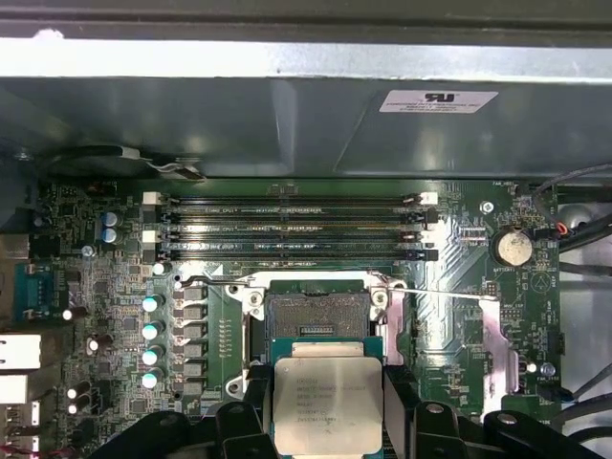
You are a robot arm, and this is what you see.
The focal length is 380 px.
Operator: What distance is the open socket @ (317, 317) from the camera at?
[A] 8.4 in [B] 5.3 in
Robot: [A]
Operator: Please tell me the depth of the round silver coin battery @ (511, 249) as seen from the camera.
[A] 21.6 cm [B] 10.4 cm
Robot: [A]
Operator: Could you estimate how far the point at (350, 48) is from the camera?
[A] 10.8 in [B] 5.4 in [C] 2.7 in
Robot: [C]
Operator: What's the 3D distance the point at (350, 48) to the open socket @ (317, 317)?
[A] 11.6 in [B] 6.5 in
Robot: [B]
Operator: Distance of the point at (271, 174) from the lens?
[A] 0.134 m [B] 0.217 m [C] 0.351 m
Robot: [B]
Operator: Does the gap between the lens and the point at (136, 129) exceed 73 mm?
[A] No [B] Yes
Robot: [B]
